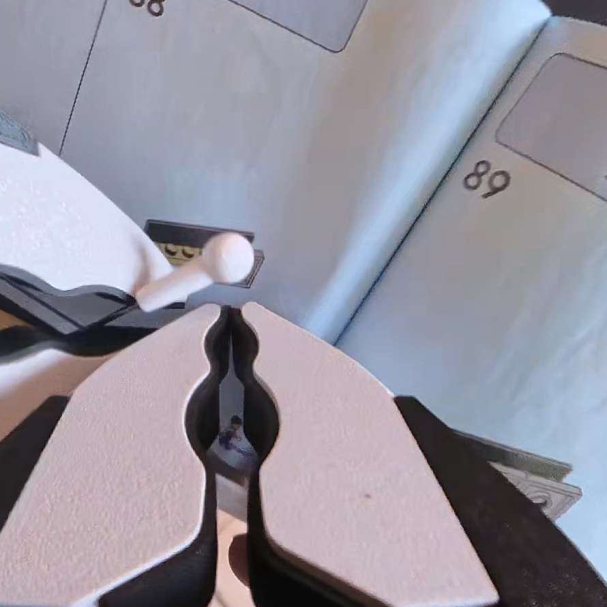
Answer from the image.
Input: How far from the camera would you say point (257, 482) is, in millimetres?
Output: Approximately 77mm
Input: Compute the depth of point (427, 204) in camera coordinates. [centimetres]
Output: Approximately 12.9cm
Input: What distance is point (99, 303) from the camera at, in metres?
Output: Approximately 0.119m
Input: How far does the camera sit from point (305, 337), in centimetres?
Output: Approximately 11.3cm
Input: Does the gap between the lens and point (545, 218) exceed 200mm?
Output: No
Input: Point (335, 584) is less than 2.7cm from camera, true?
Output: No
